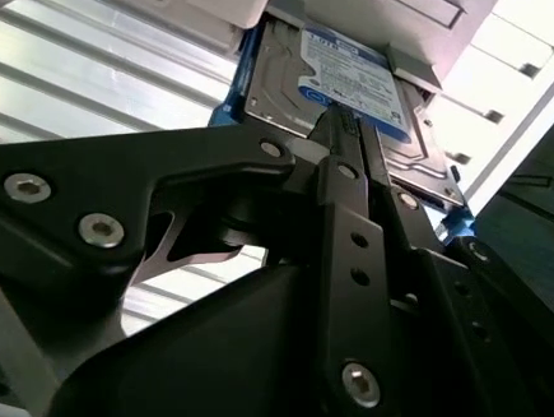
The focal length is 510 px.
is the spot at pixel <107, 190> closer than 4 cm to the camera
no
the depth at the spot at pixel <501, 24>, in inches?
about 12.2 in
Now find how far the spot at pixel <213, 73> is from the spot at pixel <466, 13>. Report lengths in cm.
about 16.8 cm
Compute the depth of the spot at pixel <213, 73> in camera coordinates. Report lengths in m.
about 0.342 m
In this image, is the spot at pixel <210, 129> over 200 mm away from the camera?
no
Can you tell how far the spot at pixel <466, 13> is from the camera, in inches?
about 11.4 in
